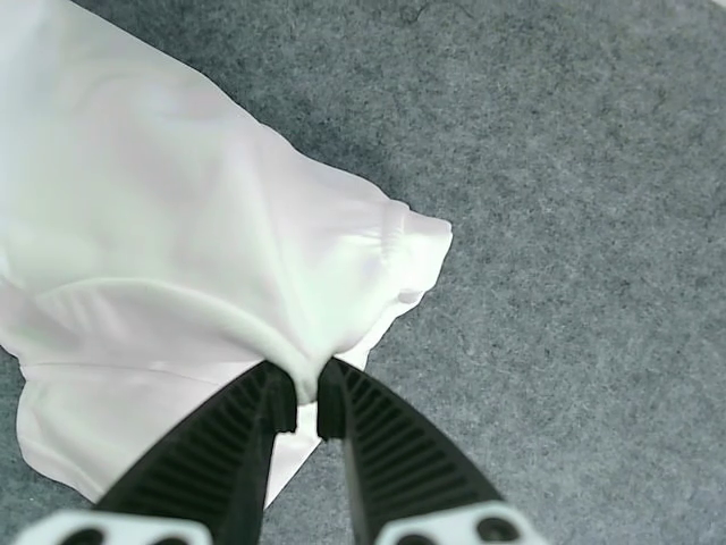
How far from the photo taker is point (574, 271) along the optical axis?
27.6 centimetres

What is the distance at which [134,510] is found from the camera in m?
0.077

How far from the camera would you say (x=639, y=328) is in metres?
0.281

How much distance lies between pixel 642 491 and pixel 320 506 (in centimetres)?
17.4

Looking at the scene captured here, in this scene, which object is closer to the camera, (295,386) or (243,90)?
(295,386)

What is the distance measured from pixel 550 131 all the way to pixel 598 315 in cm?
10.2

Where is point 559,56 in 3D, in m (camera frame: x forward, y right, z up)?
(0.281, 0.111, 0.115)

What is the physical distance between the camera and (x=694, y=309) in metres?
0.286

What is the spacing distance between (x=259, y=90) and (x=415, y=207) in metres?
0.099

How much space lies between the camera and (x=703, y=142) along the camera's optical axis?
0.289 metres

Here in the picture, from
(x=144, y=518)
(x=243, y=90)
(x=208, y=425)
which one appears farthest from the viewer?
(x=243, y=90)

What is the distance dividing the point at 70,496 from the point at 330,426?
0.188 meters

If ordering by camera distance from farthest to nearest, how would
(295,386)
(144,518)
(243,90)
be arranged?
(243,90), (295,386), (144,518)

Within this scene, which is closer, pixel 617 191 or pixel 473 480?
pixel 473 480

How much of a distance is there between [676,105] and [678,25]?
46 mm

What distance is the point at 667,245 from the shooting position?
28.4 cm

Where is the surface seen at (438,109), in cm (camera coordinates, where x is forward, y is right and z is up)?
(27.1, 4.4, 8.3)

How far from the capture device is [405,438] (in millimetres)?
97

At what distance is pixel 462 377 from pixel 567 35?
194 mm

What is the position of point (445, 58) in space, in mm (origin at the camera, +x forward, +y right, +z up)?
(274, 48, 111)

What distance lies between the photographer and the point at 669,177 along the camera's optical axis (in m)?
0.286

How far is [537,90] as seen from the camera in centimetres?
27.9
